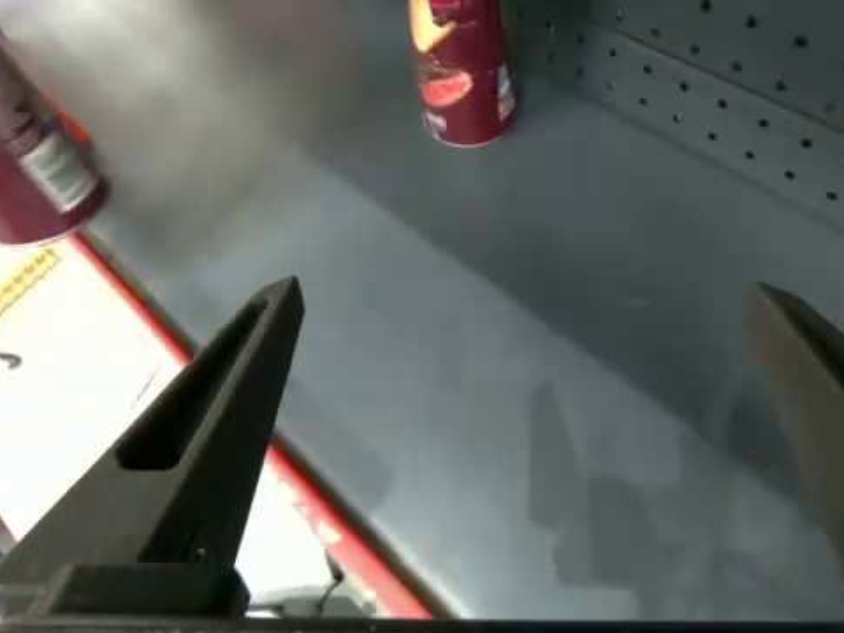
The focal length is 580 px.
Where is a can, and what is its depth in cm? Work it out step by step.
Position in the image: (466, 90)
Opposite edges: (417, 77), (505, 62)
Apparent size = sqrt((505 - 417)^2 + (77 - 62)^2) = 89 px
Actual size ≈ 5.7 cm
Depth = focal length * actual size / apparent size = 580 * 5.7 / 89 = 37.1 cm
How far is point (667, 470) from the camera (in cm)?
28.9
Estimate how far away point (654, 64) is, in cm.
35.7
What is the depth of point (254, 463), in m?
0.095
